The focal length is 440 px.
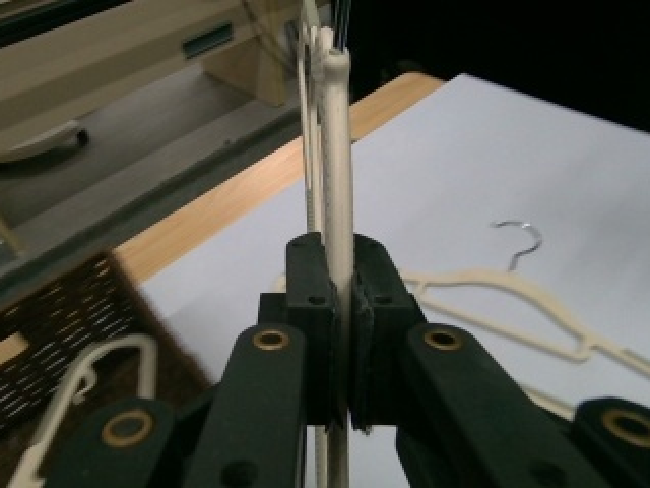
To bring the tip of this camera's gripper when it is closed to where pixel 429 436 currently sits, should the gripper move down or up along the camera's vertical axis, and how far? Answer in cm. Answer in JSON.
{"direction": "down", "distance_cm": 2.3}

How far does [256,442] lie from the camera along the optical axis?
2.04 inches

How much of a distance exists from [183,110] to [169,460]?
202.6 centimetres

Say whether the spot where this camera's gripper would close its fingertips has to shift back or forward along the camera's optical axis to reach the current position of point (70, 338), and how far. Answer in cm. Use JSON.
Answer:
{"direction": "forward", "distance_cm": 24.8}

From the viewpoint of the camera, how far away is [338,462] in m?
0.091

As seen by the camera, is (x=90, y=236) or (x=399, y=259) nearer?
(x=399, y=259)

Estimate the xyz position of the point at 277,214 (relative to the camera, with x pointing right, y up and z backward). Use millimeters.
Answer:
(-59, 36, -538)

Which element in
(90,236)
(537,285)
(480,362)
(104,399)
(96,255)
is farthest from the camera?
(90,236)

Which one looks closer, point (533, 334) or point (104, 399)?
point (104, 399)

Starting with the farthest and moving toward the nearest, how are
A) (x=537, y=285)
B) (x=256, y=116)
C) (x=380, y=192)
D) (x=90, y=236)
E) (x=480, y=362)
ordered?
(x=256, y=116), (x=90, y=236), (x=380, y=192), (x=537, y=285), (x=480, y=362)

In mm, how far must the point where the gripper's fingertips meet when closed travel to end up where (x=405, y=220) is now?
420

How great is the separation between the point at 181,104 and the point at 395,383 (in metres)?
2.064

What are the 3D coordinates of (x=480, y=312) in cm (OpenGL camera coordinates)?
(14.7, -6.5, -43.3)

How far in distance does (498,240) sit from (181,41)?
4.403 ft

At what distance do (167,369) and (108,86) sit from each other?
1254 millimetres

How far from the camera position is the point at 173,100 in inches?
76.80

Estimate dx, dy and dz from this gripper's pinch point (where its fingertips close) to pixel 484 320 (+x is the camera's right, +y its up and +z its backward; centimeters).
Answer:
(14.8, -6.4, -31.2)

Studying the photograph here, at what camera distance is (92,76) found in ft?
4.230

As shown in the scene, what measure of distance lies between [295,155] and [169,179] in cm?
105.9

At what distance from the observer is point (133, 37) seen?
1.317 m

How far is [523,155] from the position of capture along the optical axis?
59.3 centimetres

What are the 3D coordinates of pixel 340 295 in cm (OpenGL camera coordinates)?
(0.3, -1.1, -9.0)

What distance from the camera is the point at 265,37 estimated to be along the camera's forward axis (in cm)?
167.0

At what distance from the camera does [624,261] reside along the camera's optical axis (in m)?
0.468

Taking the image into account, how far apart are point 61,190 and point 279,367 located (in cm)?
178.8

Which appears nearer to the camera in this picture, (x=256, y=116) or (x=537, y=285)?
(x=537, y=285)

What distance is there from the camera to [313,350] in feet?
0.265
